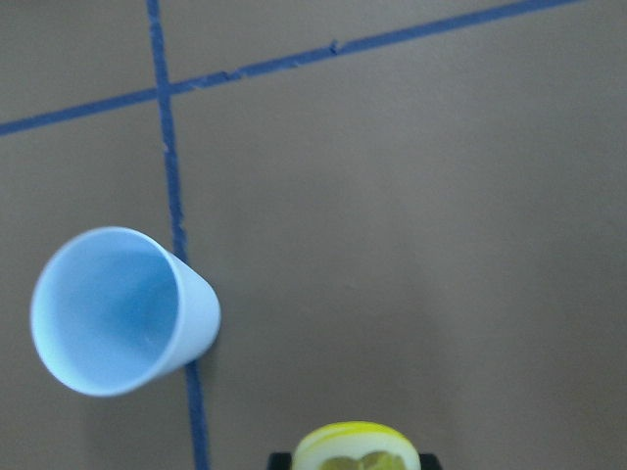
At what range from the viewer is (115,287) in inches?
10.35

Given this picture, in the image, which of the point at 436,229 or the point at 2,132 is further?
the point at 2,132

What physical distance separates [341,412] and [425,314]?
0.08 m

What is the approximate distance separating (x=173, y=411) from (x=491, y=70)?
0.992 ft

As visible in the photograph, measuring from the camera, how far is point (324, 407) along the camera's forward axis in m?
0.27

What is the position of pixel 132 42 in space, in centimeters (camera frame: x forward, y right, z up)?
(34.5, -13.9, 14.6)

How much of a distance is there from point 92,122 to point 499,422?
33.8cm

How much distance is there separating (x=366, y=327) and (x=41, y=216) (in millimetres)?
241

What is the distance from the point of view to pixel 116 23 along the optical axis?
13.82 inches

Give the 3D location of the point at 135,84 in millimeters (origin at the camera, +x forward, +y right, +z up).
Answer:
(337, -133, 111)

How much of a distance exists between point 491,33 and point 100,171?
0.951 feet

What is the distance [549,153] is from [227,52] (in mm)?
232

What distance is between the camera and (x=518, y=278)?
0.894 ft

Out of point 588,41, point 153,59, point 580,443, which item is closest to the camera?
point 580,443

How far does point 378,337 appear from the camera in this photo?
0.28 m

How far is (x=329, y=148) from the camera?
306 mm

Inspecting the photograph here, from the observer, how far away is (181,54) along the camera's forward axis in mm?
338

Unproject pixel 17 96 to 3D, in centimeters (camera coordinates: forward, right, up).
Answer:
(34.8, -23.0, 10.6)

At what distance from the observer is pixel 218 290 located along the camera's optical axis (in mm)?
295

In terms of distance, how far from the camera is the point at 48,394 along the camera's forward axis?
293 millimetres

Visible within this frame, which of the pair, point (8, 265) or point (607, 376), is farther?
point (8, 265)

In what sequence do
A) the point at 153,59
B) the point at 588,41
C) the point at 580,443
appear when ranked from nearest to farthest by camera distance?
the point at 580,443
the point at 588,41
the point at 153,59

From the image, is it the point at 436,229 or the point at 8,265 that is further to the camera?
the point at 8,265
